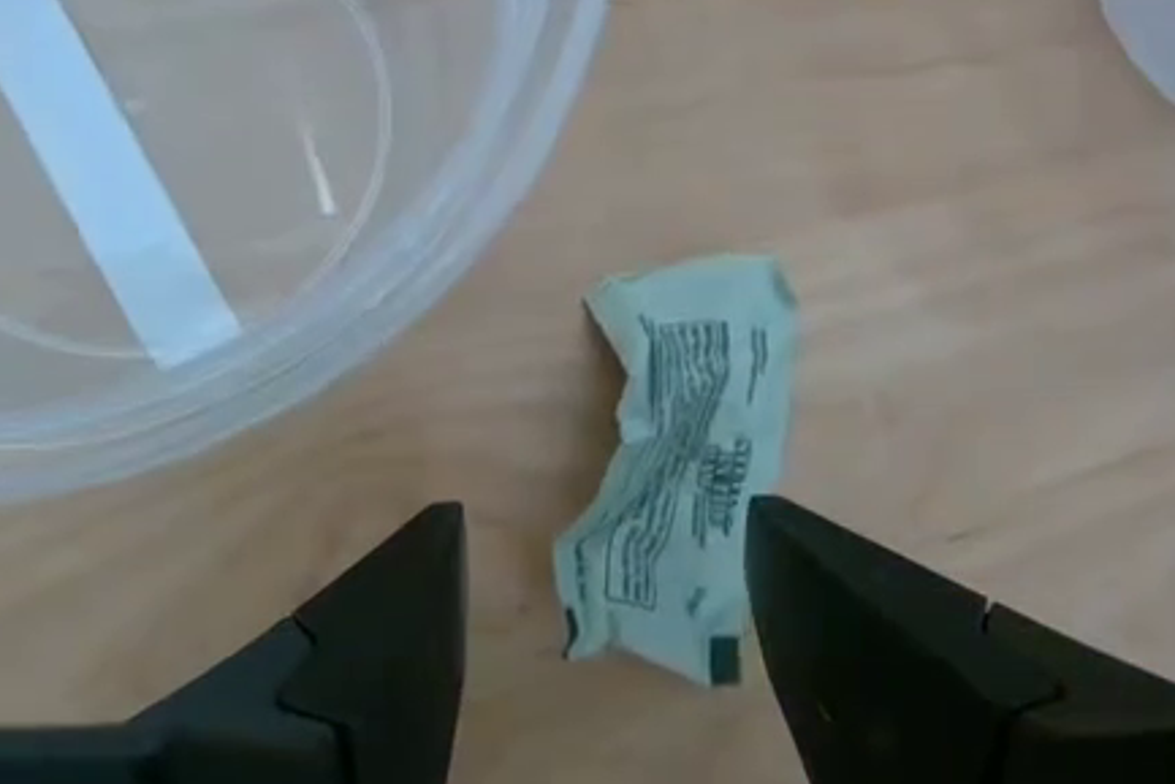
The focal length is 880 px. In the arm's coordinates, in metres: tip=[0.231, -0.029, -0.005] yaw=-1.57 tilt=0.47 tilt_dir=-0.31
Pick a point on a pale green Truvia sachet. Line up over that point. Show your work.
Pale green Truvia sachet: at (696, 321)
Spot straight below the gripper: (592, 523)
Offset right in the picture ≈ 0.014 m
Offset up in the picture ≈ 0.026 m
Picture right, in the arm's axes = (cos(yaw), sin(yaw)) = (cos(-1.57), sin(-1.57)) = (0.001, -1.000)
Picture up, in the arm's axes = (-sin(yaw), cos(yaw)) = (1.000, 0.001)
Move = offset right × picture right + offset up × picture up = 0.014 × (0.001, -1.000) + 0.026 × (1.000, 0.001) = (0.026, -0.014) m
Target = tip + move = (0.231, -0.029) + (0.026, -0.014) = (0.257, -0.043) m
Length of the move = √(0.026² + (-0.014)²) = 0.030 m
Already lined up (within 0.02 m)? 0.030 ≥ 0.02, so no
